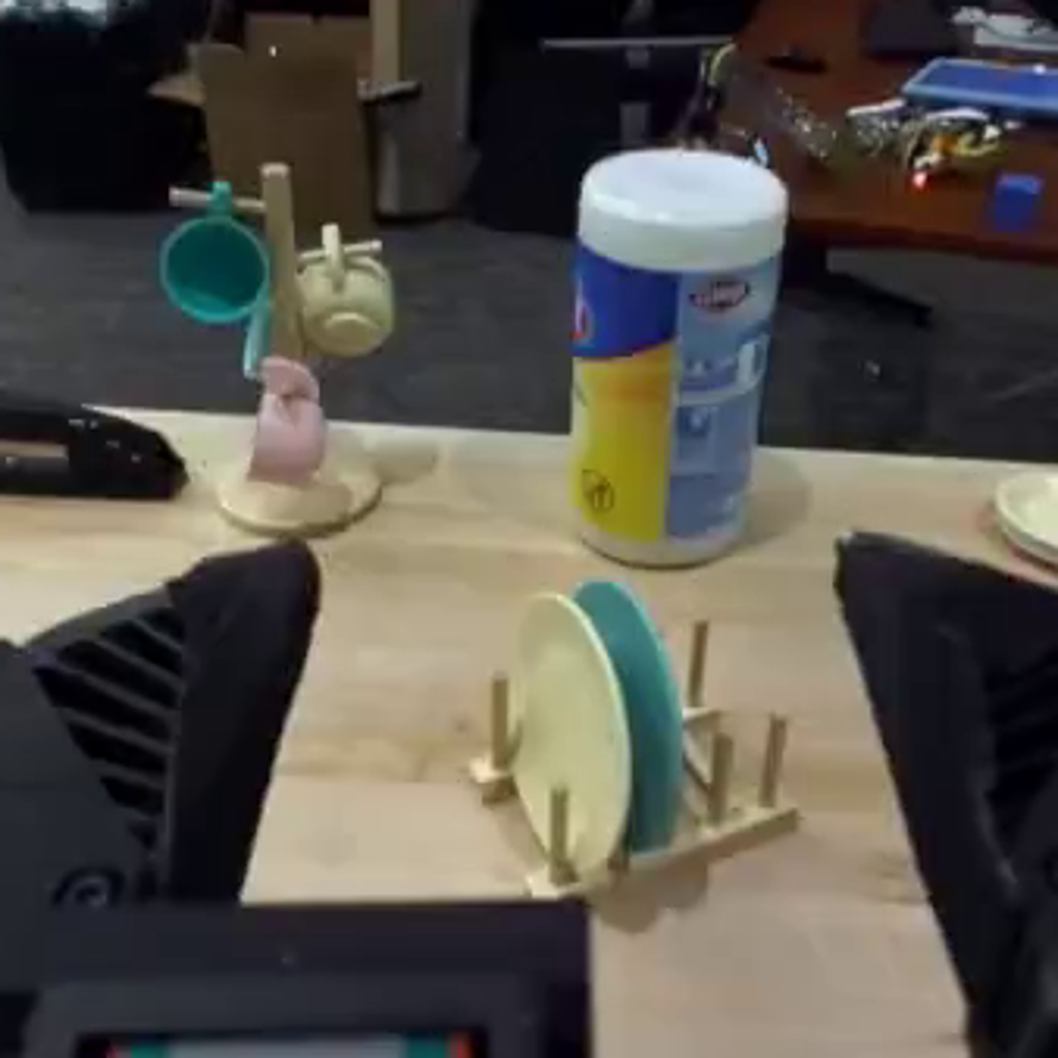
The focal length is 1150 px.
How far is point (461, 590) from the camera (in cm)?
64.9
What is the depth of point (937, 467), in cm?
77.1
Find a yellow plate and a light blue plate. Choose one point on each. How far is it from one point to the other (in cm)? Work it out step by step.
Yellow plate: pixel (574, 755), depth: about 47.0 cm
Light blue plate: pixel (602, 599), depth: about 46.9 cm
Offset across the image: about 6.5 cm
Depth offset = 47.0 - 46.9 = 0.1 cm
Total distance = sqrt(offset across the image^2 + depth offset^2) = sqrt(6.5^2 + 0.1^2) = 6.5 cm
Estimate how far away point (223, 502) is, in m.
0.698
